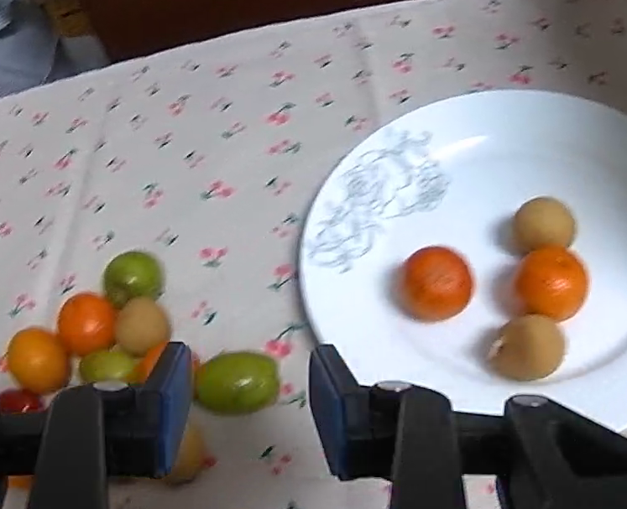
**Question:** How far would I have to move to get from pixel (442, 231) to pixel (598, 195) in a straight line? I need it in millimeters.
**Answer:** 84mm

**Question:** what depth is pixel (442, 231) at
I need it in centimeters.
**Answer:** 30.4cm

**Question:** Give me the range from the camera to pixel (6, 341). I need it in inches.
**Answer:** 12.6in

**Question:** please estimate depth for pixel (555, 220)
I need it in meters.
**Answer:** 0.263m

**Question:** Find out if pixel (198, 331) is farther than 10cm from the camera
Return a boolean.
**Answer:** true

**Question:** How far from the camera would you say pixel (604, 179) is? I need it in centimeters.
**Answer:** 29.7cm

